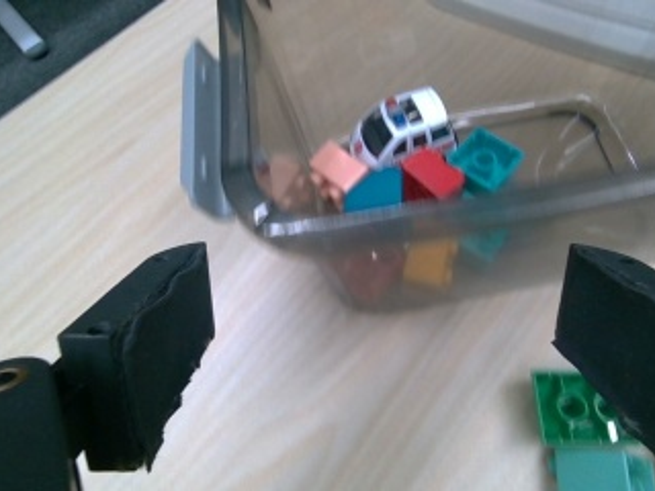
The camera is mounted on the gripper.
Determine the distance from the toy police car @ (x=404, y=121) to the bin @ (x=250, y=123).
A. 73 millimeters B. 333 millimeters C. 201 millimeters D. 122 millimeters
D.
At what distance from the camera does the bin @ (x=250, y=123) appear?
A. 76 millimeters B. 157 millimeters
B.
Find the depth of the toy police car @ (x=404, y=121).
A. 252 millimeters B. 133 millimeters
A.
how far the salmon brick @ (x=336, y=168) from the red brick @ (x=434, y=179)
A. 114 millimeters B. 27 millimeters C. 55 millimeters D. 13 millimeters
C.
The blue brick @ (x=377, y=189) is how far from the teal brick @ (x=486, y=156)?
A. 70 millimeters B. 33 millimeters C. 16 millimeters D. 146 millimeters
A.
